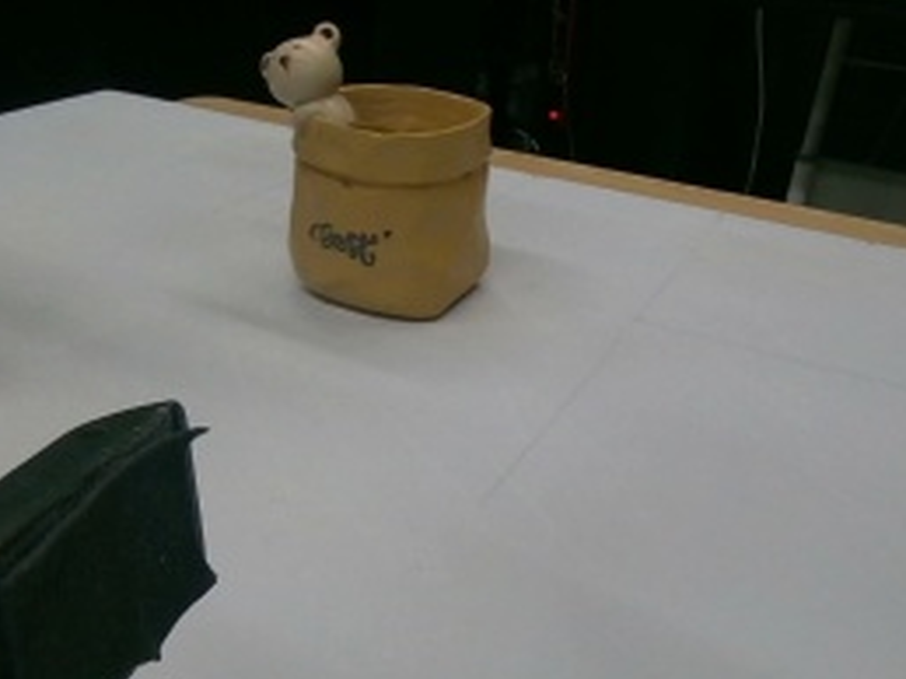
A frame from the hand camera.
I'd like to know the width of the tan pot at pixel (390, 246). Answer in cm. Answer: Something like 7.5 cm.
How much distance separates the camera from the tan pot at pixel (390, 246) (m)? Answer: It's about 0.293 m away.
